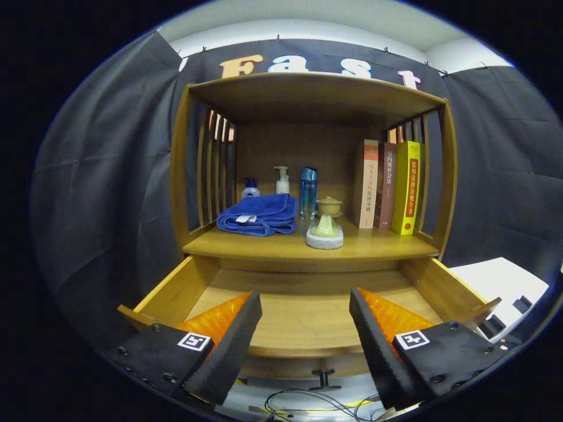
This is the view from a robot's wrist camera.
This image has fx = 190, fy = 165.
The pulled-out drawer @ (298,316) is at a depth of 31.2 cm.
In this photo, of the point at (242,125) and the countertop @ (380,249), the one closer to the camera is the countertop @ (380,249).
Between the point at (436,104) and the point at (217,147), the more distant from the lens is the point at (217,147).
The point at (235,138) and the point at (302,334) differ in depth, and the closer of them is the point at (302,334).
